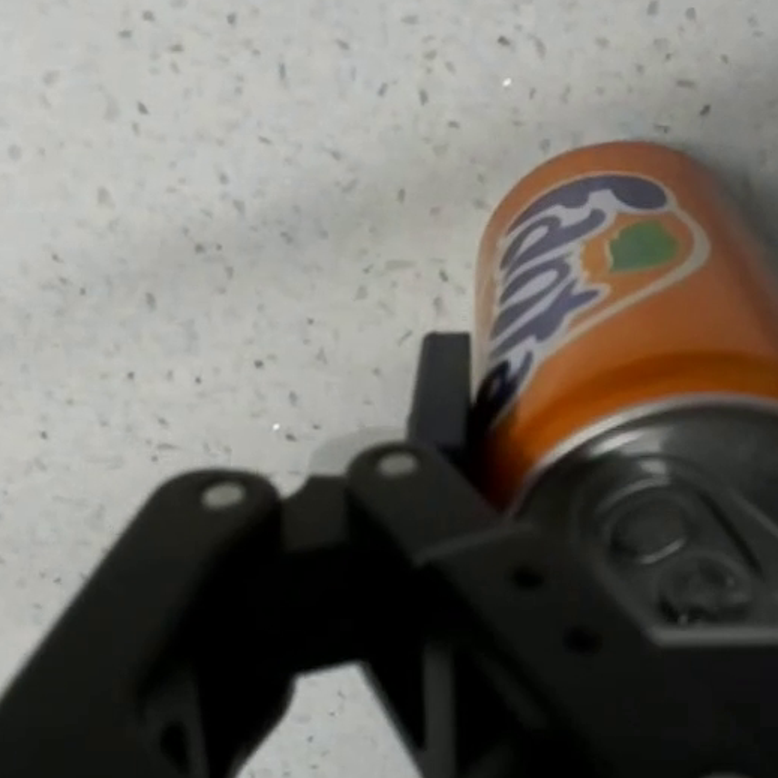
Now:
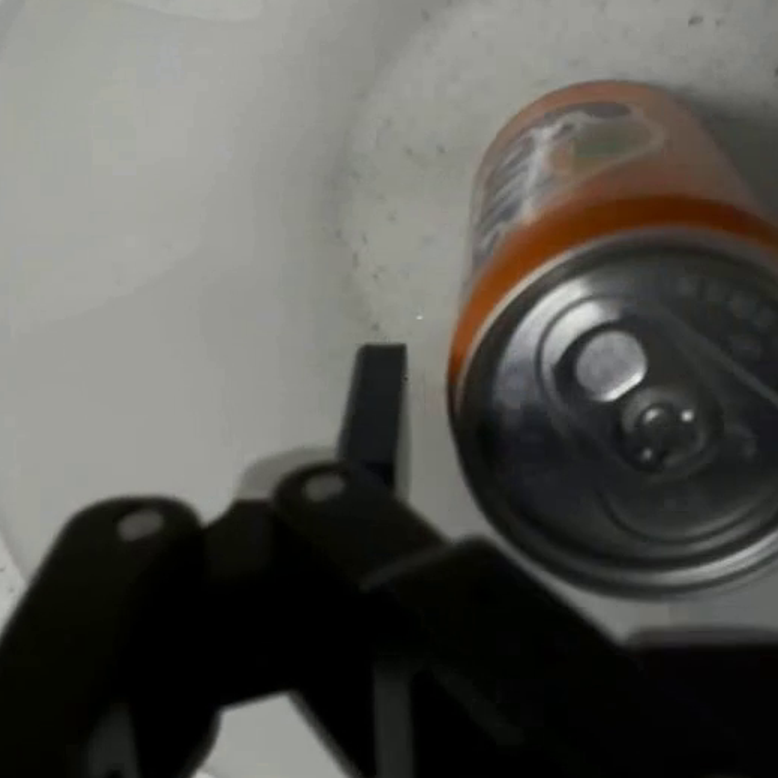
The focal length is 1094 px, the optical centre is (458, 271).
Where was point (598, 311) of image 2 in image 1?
moved
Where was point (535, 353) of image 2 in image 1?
moved
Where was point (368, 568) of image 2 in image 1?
on the gripper
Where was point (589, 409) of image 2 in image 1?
moved
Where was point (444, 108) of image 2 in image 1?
out of view
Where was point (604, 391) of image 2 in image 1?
moved
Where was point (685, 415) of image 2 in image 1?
moved
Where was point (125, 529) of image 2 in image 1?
on the gripper
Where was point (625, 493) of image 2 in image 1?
moved
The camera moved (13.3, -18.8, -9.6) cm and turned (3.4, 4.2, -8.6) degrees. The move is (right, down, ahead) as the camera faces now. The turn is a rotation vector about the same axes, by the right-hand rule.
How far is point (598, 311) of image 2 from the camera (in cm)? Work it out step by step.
Match in image 1: it moved, so can't triangulate
Depth ≈ 14.1 cm
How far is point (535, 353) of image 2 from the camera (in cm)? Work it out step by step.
Match in image 1: it moved, so can't triangulate
Depth ≈ 14.3 cm
